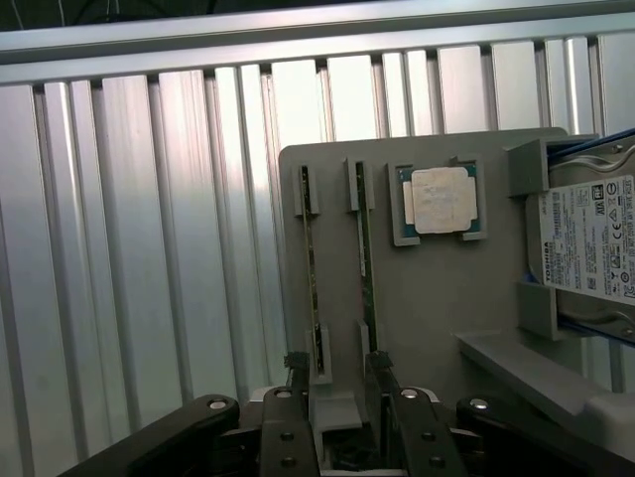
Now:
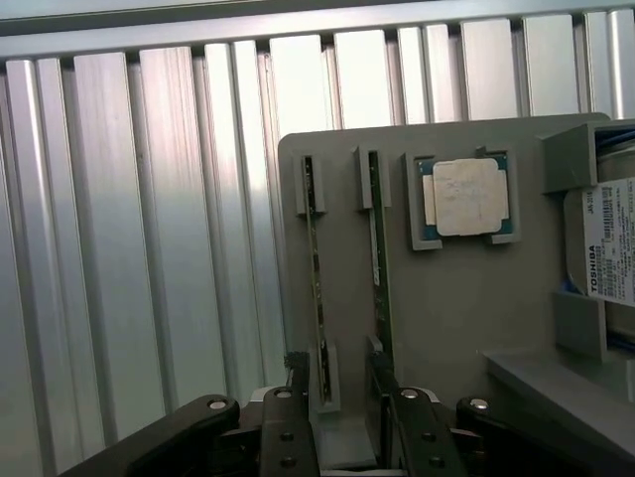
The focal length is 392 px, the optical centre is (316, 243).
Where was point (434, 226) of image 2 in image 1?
[412, 225]
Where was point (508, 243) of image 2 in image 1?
[477, 240]
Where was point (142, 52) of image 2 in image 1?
[161, 74]
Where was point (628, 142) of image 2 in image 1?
[572, 155]
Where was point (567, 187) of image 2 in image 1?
[525, 192]
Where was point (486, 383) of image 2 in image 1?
[460, 361]
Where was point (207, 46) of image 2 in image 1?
[217, 69]
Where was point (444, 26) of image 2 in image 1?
[423, 51]
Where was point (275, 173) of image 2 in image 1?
[276, 179]
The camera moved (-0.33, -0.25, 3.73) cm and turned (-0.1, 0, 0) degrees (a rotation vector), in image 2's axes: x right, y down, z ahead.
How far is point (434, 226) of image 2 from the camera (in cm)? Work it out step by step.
In image 1: (412, 225)
Lens distortion: small
Corrected for the turn = (412, 225) rotated by (0.1, 0, 0) degrees = (412, 224)
Disparity in x = 412 - 434 = -22 px
Pixels from centre = 412 - 316 = 96 px
Depth = (focal length * move right - pixels from centre * move ahead) / disparity = (392 * (-0.33) - 96 * 3.73) / (-22) = (-129.36 - 358.08) / (-22) = -487.44 / (-22) = 22.2 cm
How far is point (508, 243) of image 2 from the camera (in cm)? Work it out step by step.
In image 1: (477, 240)
Lens distortion: small
Corrected for the turn = (477, 240) rotated by (0.1, 0, 0) degrees = (477, 239)
Disparity in x = 477 - 508 = -31 px
Pixels from centre = 477 - 316 = 161 px
Depth = (focal length * move right - pixels from centre * move ahead) / disparity = (392 * (-0.33) - 161 * 3.73) / (-31) = (-129.36 - 600.53) / (-31) = -729.89 / (-31) = 23.5 cm
